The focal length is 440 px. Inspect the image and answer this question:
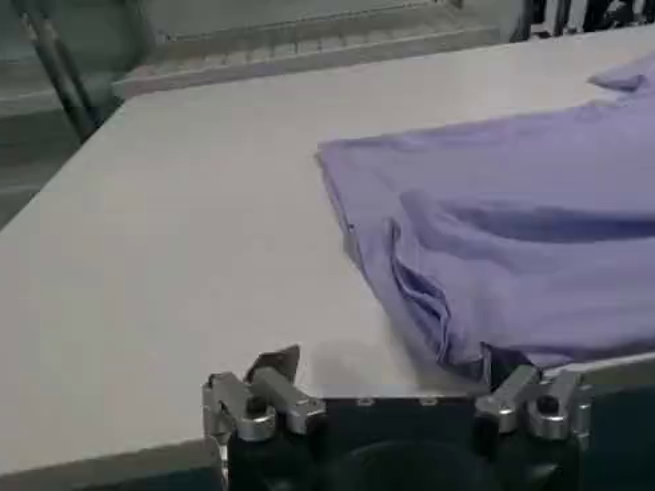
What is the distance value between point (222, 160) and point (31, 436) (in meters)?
0.270

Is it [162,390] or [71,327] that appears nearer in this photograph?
[162,390]

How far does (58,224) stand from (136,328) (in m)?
0.164

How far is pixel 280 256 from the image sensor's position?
302mm

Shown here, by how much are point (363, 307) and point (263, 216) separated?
12.5cm

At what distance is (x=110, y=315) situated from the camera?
0.283 m

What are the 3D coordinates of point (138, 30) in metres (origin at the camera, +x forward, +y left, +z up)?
(1.195, 0.493, 0.564)

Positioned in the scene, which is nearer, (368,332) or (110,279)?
(368,332)

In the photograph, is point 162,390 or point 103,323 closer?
point 162,390

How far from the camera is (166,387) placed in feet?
0.771

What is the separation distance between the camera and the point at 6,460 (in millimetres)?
219

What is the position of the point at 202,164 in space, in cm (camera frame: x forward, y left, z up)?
(42.5, 11.7, 7.6)

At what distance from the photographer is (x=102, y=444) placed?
0.217 m

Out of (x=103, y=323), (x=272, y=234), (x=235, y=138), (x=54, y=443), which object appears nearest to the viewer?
(x=54, y=443)

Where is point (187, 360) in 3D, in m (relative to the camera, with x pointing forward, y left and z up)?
(0.246, 0.076, -0.063)

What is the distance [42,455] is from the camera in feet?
0.714

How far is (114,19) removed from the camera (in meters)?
1.104

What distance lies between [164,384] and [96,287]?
10.8 centimetres

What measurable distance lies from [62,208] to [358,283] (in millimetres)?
281

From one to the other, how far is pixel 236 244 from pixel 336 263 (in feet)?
0.256

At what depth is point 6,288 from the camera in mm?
321

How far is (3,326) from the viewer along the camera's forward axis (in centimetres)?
29.1

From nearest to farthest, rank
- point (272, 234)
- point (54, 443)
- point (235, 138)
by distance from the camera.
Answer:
point (54, 443)
point (272, 234)
point (235, 138)
